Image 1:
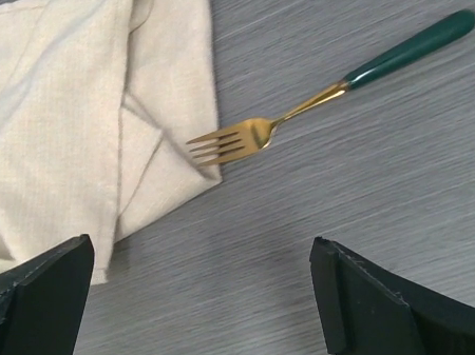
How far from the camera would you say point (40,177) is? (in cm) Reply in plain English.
From where the picture was taken, point (40,177) is about 27.7 cm away.
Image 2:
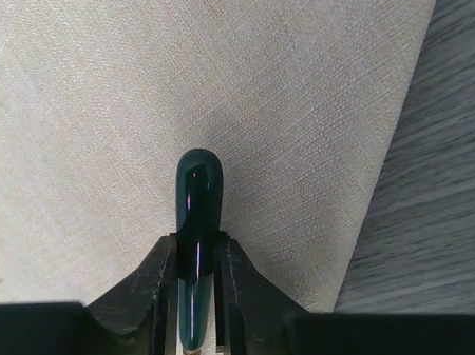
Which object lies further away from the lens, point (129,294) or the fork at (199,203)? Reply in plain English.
Depth comparison of point (129,294) and the fork at (199,203): the farther is the fork at (199,203).
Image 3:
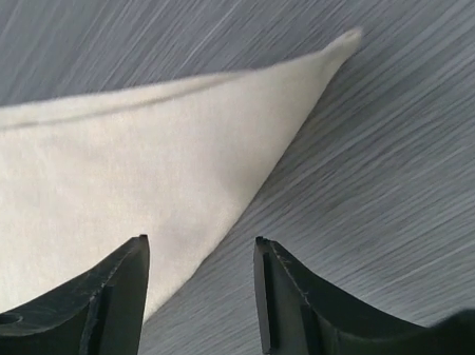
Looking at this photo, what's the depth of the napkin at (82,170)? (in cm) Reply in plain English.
In camera coordinates, the napkin at (82,170) has a depth of 27.9 cm.
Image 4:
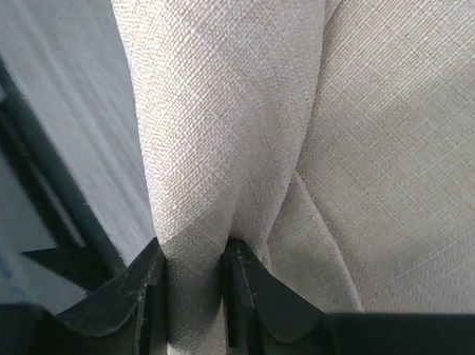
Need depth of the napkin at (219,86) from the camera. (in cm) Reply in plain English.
In camera coordinates, the napkin at (219,86) has a depth of 11.0 cm.
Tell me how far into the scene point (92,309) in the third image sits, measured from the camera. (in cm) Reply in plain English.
The camera depth at point (92,309) in the third image is 8.0 cm.
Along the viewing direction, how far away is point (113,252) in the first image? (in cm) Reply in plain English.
In camera coordinates, point (113,252) in the first image has a depth of 28.8 cm.
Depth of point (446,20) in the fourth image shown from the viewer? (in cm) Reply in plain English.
The depth of point (446,20) in the fourth image shown is 10.5 cm.
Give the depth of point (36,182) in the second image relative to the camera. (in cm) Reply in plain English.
The range from the camera to point (36,182) in the second image is 19.4 cm.
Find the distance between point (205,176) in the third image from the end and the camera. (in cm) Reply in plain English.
From where the picture was taken, point (205,176) in the third image from the end is about 12.8 cm away.
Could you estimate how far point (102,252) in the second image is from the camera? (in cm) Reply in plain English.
The distance from the camera to point (102,252) in the second image comes out to 18.7 cm.
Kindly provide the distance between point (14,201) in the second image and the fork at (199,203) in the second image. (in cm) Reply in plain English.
distance from point (14,201) in the second image to the fork at (199,203) in the second image is roughly 13.0 cm
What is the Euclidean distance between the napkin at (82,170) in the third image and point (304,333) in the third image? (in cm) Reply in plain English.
Straight-line distance, the napkin at (82,170) in the third image to point (304,333) in the third image: 23.5 cm.
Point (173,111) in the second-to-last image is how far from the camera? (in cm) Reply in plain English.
Point (173,111) in the second-to-last image sits 23.8 cm from the camera.
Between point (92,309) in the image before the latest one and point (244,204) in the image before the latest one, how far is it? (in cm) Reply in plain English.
The real-world distance between point (244,204) in the image before the latest one and point (92,309) in the image before the latest one is approximately 14.9 cm.
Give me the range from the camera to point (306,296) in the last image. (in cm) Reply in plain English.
The photo places point (306,296) in the last image at a depth of 14.7 cm.
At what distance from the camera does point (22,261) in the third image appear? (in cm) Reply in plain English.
The camera sees point (22,261) in the third image at a depth of 32.6 cm.
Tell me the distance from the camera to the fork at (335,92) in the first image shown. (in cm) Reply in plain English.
Looking through the camera, the fork at (335,92) in the first image shown is about 27.3 cm away.
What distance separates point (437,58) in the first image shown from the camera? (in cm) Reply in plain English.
Measured from the camera, point (437,58) in the first image shown is 26.7 cm away.
